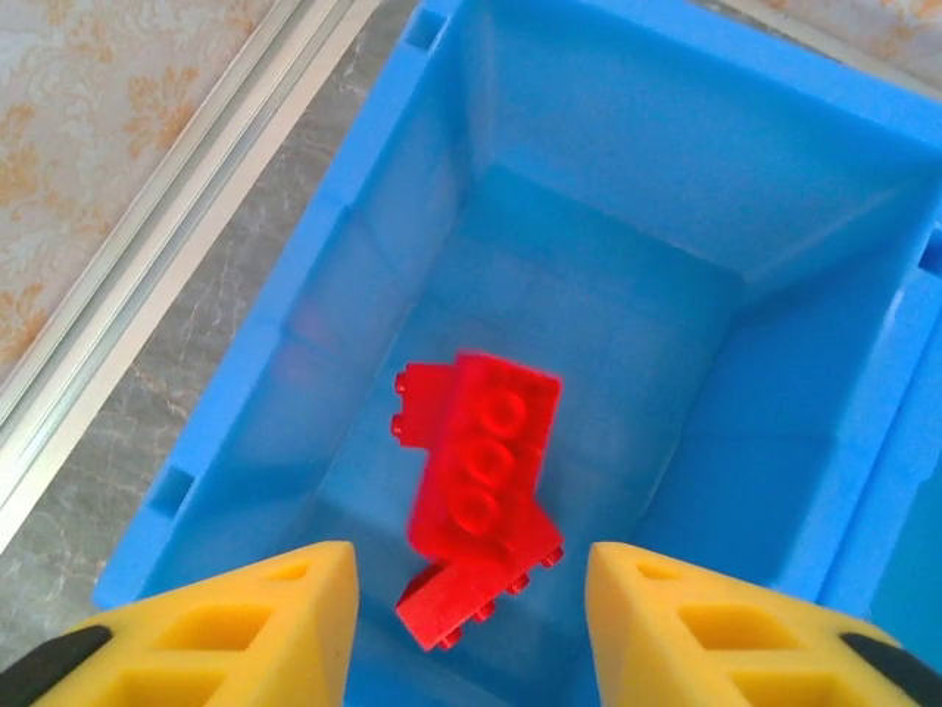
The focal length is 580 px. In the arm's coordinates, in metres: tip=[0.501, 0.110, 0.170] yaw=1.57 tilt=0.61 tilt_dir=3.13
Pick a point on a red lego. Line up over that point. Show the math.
Red lego: pixel (492, 405)
Spot straight below the gripper: (472, 508)
Offset right in the picture ≈ 0.007 m
Offset up in the picture ≈ 0.033 m
Picture right, in the arm's axes = (cos(yaw), sin(yaw)) = (cos(1.57), sin(1.57)) = (0.001, 1.000)
Picture up, in the arm's axes = (-sin(yaw), cos(yaw)) = (-1.000, 0.001)
Move = offset right * picture right + offset up * picture up = 0.007 * (0.001, 1.000) + 0.033 * (-1.000, 0.001) = (-0.033, 0.007) m
New position = tip + move = (0.501, 0.110) + (-0.033, 0.007) = (0.468, 0.117) m
Length of the move = sqrt((-0.033)^2 + 0.007^2) = 0.034 m
Already lined up (within 0.02 m)? 0.034 >= 0.02, so no
